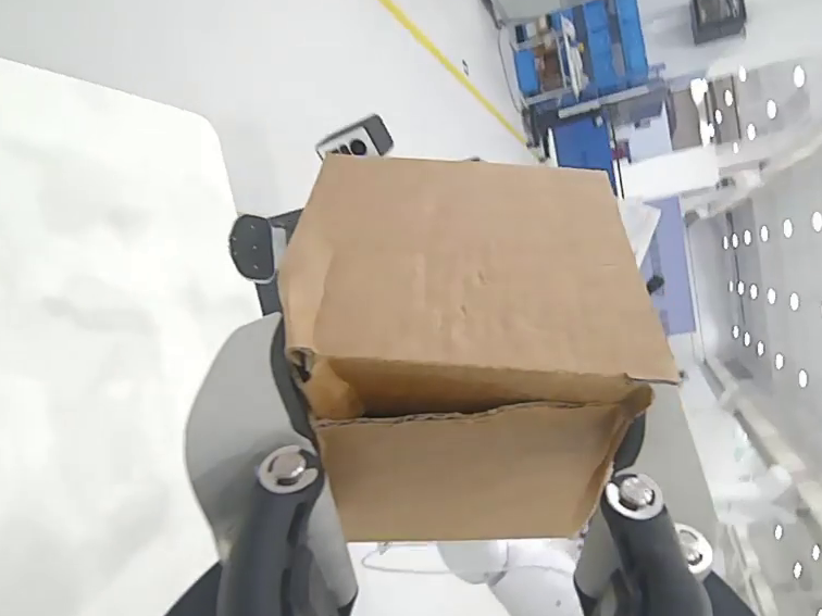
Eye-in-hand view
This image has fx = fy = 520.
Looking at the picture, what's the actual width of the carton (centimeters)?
7.4 centimeters
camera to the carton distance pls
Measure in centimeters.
10.5 centimeters
